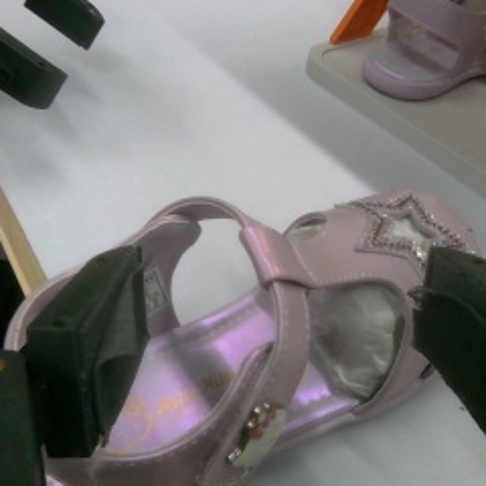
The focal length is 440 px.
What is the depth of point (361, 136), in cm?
26.6
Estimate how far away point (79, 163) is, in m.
0.23
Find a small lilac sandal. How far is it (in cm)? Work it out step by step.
Position in the image: (298, 361)
Edge pixels: (257, 223), (264, 456)
Apparent span = sqrt((264 - 257)^2 + (456 - 223)^2) = 233 px
Real span: about 5.5 cm
Depth = focal length * real span / apparent span = 440 * 5.5 / 233 = 10.4 cm
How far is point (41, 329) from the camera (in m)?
0.07
